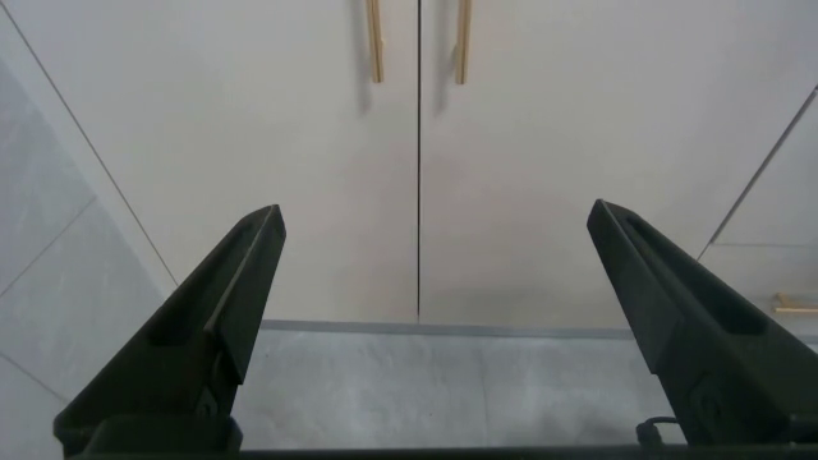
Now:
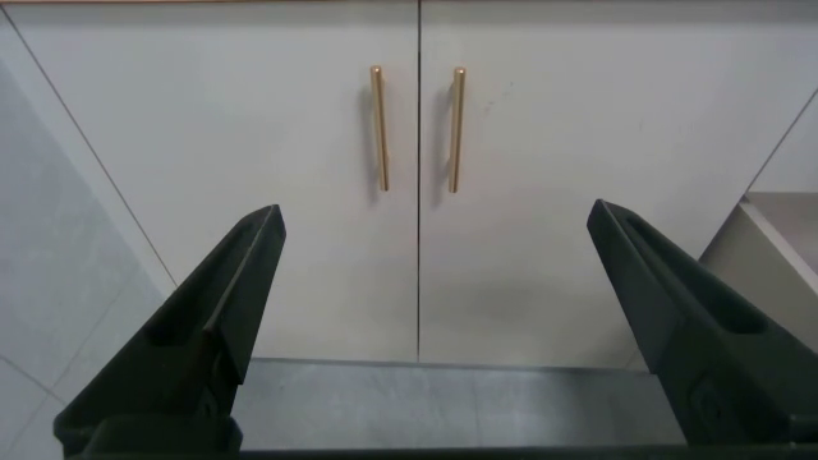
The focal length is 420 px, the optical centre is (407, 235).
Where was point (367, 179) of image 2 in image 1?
[358, 78]
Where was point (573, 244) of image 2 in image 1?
[599, 164]
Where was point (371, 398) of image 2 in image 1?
[366, 366]
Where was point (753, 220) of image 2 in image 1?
out of view
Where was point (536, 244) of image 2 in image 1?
[556, 164]
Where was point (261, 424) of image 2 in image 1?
[244, 395]
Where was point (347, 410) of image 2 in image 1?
[339, 380]
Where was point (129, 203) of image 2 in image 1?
[83, 120]
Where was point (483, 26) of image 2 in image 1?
out of view
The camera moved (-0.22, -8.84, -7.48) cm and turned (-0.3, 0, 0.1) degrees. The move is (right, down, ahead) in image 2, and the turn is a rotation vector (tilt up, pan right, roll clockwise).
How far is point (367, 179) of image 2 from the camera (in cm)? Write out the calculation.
Match in image 1: (358, 78)
Lens distortion: small
Corrected for the turn = (358, 78) rotated by (0.3, 0, -0.1) degrees = (358, 76)
Shift in y = 76 - 179 = -103 px
Pixels from centre = 76 - 235 = -159 px
Depth = (focal length · move down - pixels from centre · move ahead) / shift = (420 · (-8.84) - (-159) · (-7.48)) / (-103) = (-3712.8 - 1189.32) / (-103) = -4902.12 / (-103) = 47.6 cm
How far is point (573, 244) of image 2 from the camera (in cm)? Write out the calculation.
Match in image 1: (599, 164)
Lens distortion: small
Corrected for the turn = (599, 164) rotated by (0.3, 0, -0.1) degrees = (599, 161)
Shift in y = 161 - 244 = -83 px
Pixels from centre = 161 - 235 = -74 px
Depth = (focal length · move down - pixels from centre · move ahead) / shift = (420 · (-8.84) - (-74) · (-7.48)) / (-83) = (-3712.8 - 553.52) / (-83) = -4266.32 / (-83) = 51.4 cm
